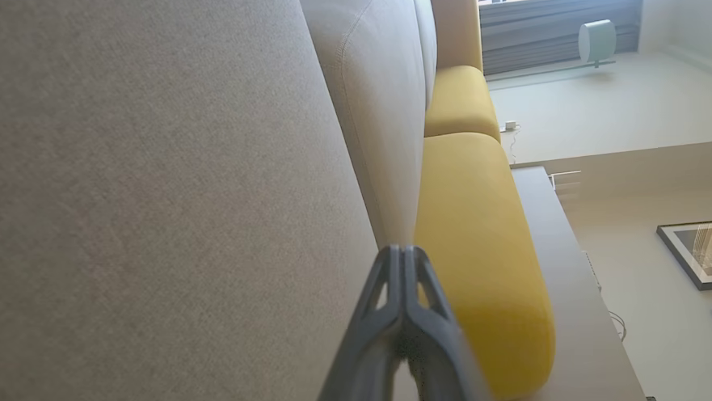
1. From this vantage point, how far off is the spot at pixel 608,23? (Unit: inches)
It's 101.2 in away.
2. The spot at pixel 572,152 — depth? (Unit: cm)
The camera is 181.0 cm from the spot at pixel 572,152.
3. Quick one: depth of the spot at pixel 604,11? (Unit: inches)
Maybe 109.0 in.
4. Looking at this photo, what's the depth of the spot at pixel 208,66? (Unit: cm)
Roughly 20.5 cm from the viewpoint.
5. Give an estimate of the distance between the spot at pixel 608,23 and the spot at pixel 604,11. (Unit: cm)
Estimated: 29.2 cm.
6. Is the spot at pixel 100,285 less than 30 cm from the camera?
yes
